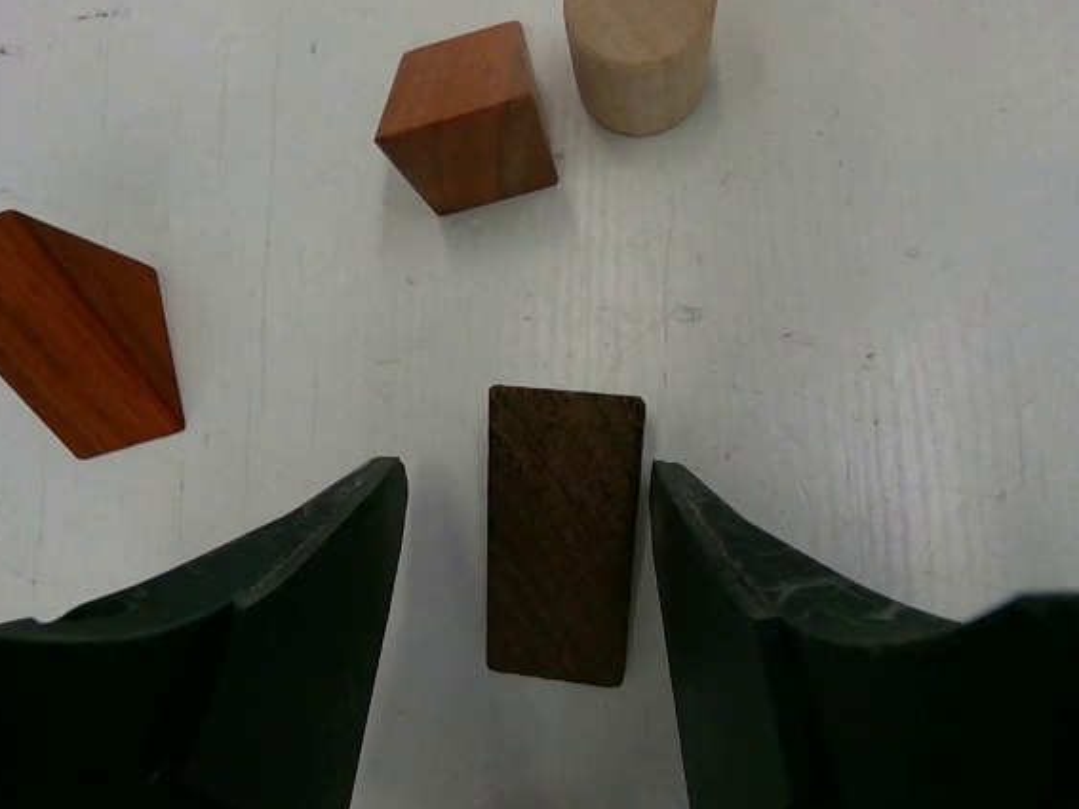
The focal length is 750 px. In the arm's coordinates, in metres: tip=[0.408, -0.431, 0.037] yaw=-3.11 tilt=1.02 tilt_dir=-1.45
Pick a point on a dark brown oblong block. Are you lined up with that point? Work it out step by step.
Dark brown oblong block: at (562, 446)
Spot straight below the gripper: (524, 479)
Offset right in the picture: about 0.009 m
Offset up in the picture: about 0.006 m
Picture right, in the arm's axes = (cos(yaw), sin(yaw)) = (cos(-3.11), sin(-3.11)) = (-1.000, -0.032)
Picture up, in the arm's axes = (-sin(yaw), cos(yaw)) = (0.032, -1.000)
Move = offset right * picture right + offset up * picture up = 0.009 * (-1.000, -0.032) + 0.006 * (0.032, -1.000) = (-0.009, -0.006) m
New position = tip + move = (0.408, -0.431) + (-0.009, -0.006) = (0.399, -0.437) m
Length of the move = sqrt((-0.009)^2 + (-0.006)^2) = 0.011 m
Lined up (within 0.02 m)? 0.011 < 0.02, so yes
